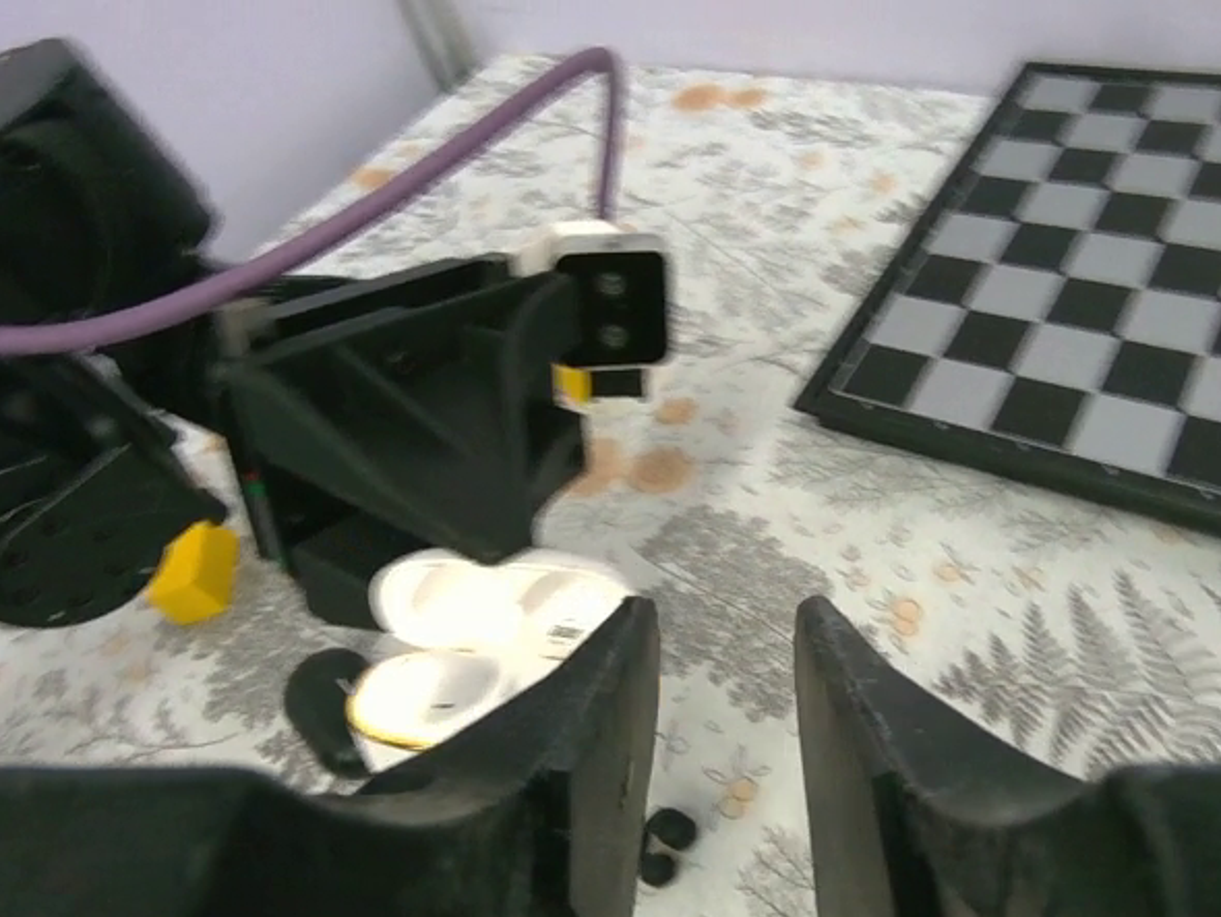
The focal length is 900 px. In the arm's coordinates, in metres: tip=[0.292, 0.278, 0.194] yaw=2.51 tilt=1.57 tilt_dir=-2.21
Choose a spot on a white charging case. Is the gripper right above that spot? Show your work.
White charging case: at (485, 626)
Where the gripper would land: (848, 910)
Error right in the image ≈ -0.050 m
Error up in the image ≈ 0.013 m
Image right, in the arm's axes = (cos(yaw), sin(yaw)) = (cos(2.51), sin(2.51)) = (-0.807, 0.590)
Image up, in the arm's axes = (-sin(yaw), cos(yaw)) = (-0.590, -0.807)
Move = error right × image right + error up × image up = -0.050 × (-0.807, 0.590) + 0.013 × (-0.590, -0.807) = (0.033, -0.040) m
New position = tip + move = (0.292, 0.278) + (0.033, -0.040) = (0.325, 0.238) m
Distance to move = √(0.033² + (-0.040)²) = 0.052 m
Lined up (within 0.02 m)? 0.052 ≥ 0.02, so no
